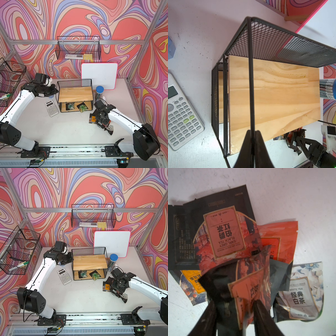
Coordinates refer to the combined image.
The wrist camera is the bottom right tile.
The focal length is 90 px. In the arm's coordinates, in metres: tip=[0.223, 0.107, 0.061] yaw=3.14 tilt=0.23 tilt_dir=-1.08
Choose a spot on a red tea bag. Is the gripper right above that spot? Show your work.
Red tea bag: pixel (250, 288)
Where the gripper would land: (239, 305)
Gap right in the picture ≈ 0.010 m
Gap up in the picture ≈ 0.027 m
Picture right, in the arm's axes = (cos(yaw), sin(yaw)) = (cos(3.14), sin(3.14)) = (-1.000, 0.002)
Picture up, in the arm's axes = (-sin(yaw), cos(yaw)) = (-0.002, -1.000)
Move = gap right × picture right + gap up × picture up = 0.010 × (-1.000, 0.002) + 0.027 × (-0.002, -1.000) = (-0.010, -0.027) m
Target = tip + move = (0.223, 0.107) + (-0.010, -0.027) = (0.213, 0.080) m
Distance to move = √((-0.010)² + (-0.027)²) = 0.029 m
Lined up (within 0.02 m)? 0.029 ≥ 0.02, so no
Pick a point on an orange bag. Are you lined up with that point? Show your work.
Orange bag: pixel (193, 280)
Where the gripper would land: (239, 305)
Gap right in the picture ≈ -0.081 m
Gap up in the picture ≈ -0.007 m (measured in the arm's xy plane; from this camera angle, the point appears above the landing spot)
Picture right, in the arm's axes = (cos(yaw), sin(yaw)) = (cos(3.14), sin(3.14)) = (-1.000, 0.002)
Picture up, in the arm's axes = (-sin(yaw), cos(yaw)) = (-0.002, -1.000)
Move = gap right × picture right + gap up × picture up = -0.081 × (-1.000, 0.002) + (-0.007) × (-0.002, -1.000) = (0.081, 0.007) m
Target = tip + move = (0.223, 0.107) + (0.081, 0.007) = (0.304, 0.114) m
Distance to move = √(0.081² + 0.007²) = 0.081 m
Lined up (within 0.02 m)? 0.081 ≥ 0.02, so no
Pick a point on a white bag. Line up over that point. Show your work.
White bag: pixel (299, 293)
Where the gripper would land: (239, 305)
Gap right in the picture ≈ 0.085 m
Gap up in the picture ≈ -0.017 m (measured in the arm's xy plane; from this camera angle, the point appears above the landing spot)
Picture right, in the arm's axes = (cos(yaw), sin(yaw)) = (cos(3.14), sin(3.14)) = (-1.000, 0.002)
Picture up, in the arm's axes = (-sin(yaw), cos(yaw)) = (-0.002, -1.000)
Move = gap right × picture right + gap up × picture up = 0.085 × (-1.000, 0.002) + (-0.017) × (-0.002, -1.000) = (-0.085, 0.017) m
Target = tip + move = (0.223, 0.107) + (-0.085, 0.017) = (0.138, 0.124) m
Distance to move = √((-0.085)² + 0.017²) = 0.087 m
Already lined up (within 0.02 m)? 0.087 ≥ 0.02, so no
